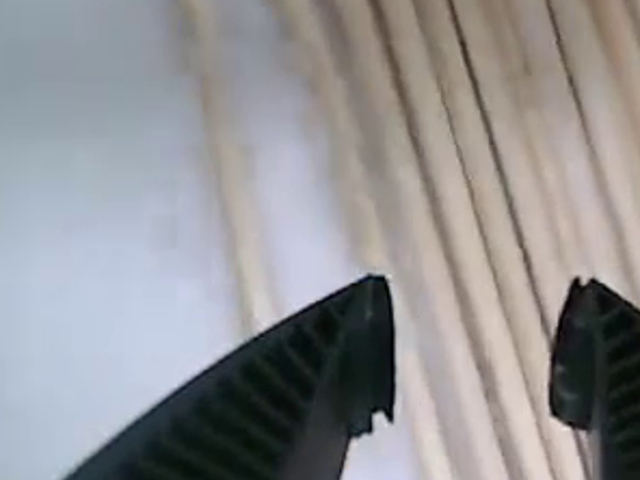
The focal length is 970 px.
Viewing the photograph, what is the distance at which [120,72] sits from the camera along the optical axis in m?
0.166

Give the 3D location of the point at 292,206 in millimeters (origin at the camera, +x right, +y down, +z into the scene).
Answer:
(-5, -6, 173)

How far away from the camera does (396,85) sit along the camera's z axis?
0.174 meters

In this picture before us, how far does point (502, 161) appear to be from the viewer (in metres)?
0.176

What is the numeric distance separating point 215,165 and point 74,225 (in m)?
0.025

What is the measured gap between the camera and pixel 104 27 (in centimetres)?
16.4

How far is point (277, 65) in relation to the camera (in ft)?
0.555

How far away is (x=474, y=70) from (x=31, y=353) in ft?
0.294

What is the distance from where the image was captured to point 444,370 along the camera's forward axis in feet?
0.591

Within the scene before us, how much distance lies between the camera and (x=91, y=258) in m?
0.170

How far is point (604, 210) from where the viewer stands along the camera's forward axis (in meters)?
0.177

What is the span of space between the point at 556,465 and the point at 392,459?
3.1 cm

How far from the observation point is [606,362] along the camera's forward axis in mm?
110

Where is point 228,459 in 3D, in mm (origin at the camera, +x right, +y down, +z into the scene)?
(-9, 21, 101)

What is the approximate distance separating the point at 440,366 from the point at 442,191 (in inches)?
1.27

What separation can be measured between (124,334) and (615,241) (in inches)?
3.50

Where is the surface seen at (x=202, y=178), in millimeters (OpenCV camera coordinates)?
(-20, -11, 170)

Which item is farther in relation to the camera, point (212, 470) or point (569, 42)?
point (569, 42)

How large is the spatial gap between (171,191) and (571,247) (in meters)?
0.073

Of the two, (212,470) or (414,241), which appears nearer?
(212,470)
